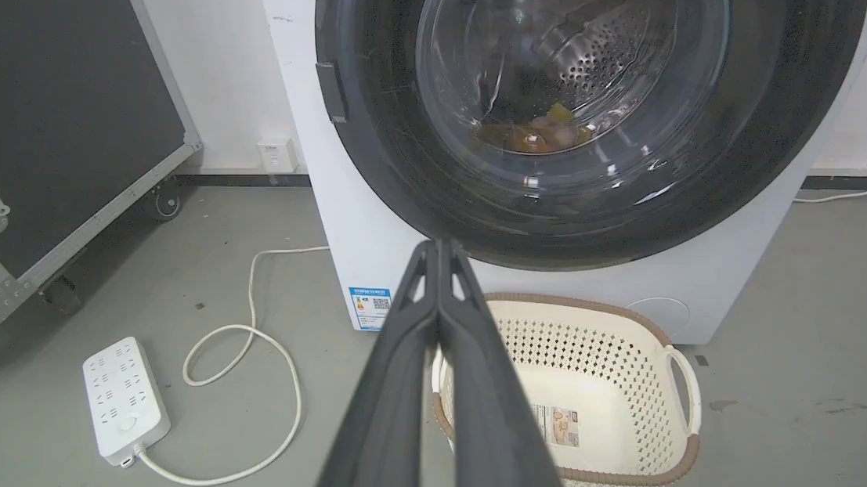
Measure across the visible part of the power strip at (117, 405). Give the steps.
Physical size ≈ 10.9 cm
Endpoints: (91, 415), (158, 391)
Size in pixels = √((158 − 91)² + (415 − 391)²) = 71 px
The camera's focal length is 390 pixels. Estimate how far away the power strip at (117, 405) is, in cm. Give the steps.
Depth = focal length × physical size / size in pixels = 390 × 10.9 / 71 = 59.9 cm
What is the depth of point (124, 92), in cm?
88.3
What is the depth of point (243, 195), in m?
1.193
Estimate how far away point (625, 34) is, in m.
0.398
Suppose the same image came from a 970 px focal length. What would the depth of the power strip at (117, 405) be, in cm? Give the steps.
Depth = focal length × physical size / size in pixels = 970 × 10.9 / 71 = 148.9 cm
